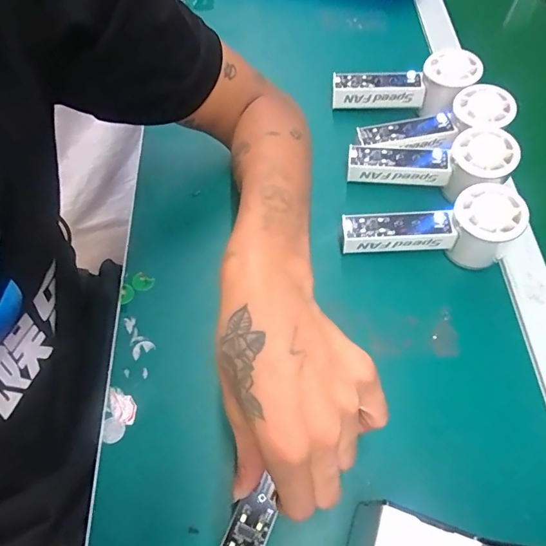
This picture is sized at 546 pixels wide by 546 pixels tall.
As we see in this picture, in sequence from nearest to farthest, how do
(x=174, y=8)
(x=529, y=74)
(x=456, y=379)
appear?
1. (x=174, y=8)
2. (x=456, y=379)
3. (x=529, y=74)

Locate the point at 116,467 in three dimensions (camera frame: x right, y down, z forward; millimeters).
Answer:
(-114, 142, 313)

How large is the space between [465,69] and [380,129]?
113 mm

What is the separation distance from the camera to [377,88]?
465 millimetres

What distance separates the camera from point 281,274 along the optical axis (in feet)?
0.796

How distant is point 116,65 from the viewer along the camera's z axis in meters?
0.344

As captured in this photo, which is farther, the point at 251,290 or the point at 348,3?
the point at 348,3

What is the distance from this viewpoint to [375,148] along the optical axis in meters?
0.422

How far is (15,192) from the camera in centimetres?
29.2

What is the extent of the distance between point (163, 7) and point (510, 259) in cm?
36.1

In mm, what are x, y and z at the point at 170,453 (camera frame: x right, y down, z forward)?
(-76, 134, 320)

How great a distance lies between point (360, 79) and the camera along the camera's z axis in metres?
0.470

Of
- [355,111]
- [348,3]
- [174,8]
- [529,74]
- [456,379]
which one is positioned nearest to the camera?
[174,8]

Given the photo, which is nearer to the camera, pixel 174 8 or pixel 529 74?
pixel 174 8

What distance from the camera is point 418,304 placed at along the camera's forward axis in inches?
15.12

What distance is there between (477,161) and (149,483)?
1.241ft

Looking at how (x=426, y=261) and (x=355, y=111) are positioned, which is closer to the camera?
(x=426, y=261)

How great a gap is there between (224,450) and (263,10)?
58.5cm

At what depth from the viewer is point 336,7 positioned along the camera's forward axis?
0.599 metres

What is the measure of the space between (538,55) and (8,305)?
766mm

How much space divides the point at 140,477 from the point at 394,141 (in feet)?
1.216

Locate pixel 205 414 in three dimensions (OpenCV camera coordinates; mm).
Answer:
(-52, 111, 335)

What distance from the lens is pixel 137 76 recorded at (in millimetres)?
348
